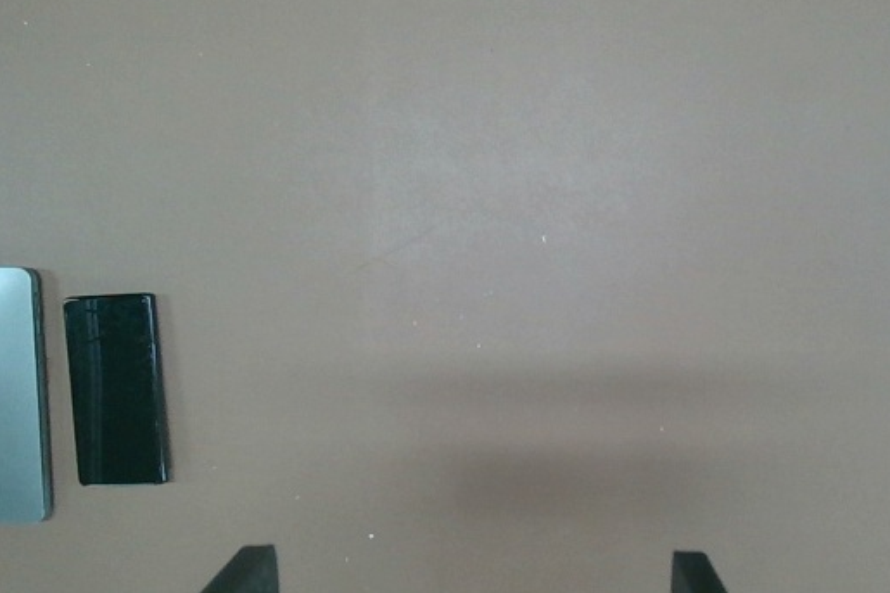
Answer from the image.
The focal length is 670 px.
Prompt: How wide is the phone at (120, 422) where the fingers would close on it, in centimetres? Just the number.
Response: 7.4

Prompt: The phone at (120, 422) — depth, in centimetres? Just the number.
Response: 54.3

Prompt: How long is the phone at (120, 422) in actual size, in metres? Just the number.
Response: 0.154

